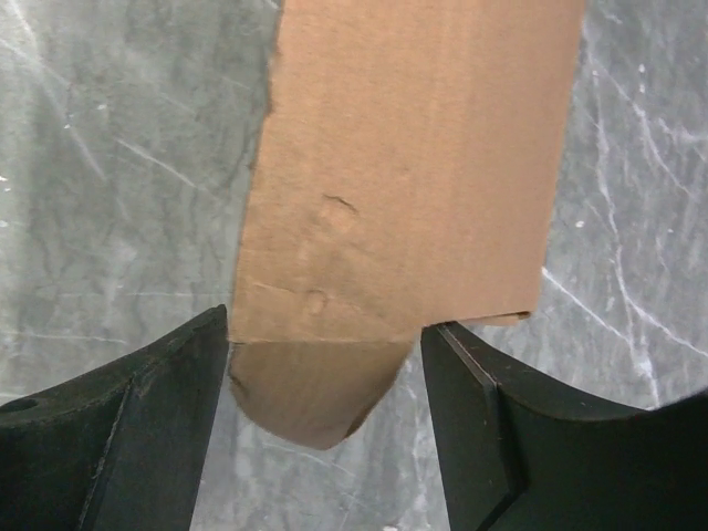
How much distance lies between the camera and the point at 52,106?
0.16 m

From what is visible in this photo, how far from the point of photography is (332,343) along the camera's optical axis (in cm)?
11.2

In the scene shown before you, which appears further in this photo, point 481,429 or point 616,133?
point 616,133

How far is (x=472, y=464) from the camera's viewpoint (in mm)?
94

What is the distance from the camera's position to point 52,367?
0.17 m

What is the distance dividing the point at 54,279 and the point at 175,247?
0.04m

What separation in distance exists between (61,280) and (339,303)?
11.6cm

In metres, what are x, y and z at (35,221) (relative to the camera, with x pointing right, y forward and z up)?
(-0.110, 0.162, 0.015)

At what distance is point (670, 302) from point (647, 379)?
0.166 ft

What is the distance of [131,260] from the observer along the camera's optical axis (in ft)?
0.58

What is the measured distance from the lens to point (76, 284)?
0.17m

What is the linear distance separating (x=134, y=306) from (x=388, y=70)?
0.13 metres

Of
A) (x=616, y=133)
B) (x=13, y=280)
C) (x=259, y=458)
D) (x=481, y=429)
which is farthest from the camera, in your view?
(x=616, y=133)

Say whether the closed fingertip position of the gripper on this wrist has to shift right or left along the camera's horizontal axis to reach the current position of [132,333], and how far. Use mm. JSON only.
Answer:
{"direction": "left", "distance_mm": 75}

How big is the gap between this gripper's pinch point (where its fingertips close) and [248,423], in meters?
0.08

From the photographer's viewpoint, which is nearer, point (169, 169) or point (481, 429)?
point (481, 429)

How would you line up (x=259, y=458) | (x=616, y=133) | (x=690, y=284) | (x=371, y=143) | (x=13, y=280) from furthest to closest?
(x=690, y=284) → (x=616, y=133) → (x=259, y=458) → (x=13, y=280) → (x=371, y=143)

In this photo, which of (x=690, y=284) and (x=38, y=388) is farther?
(x=690, y=284)

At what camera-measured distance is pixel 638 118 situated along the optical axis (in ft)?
0.89

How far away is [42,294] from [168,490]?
104 millimetres

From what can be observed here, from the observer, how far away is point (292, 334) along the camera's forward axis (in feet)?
0.35

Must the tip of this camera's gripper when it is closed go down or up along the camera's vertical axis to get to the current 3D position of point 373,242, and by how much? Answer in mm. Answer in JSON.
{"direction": "up", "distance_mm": 23}

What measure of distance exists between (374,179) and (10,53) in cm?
13.5

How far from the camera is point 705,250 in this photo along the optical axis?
30.9 cm

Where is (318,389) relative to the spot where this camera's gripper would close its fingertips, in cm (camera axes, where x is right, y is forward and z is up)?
(0.0, -3.1, -1.3)

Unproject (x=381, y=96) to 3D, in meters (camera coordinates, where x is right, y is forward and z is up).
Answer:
(0.006, 0.108, 0.038)

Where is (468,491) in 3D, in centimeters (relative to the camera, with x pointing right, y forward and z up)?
(2.3, 9.7, -4.5)
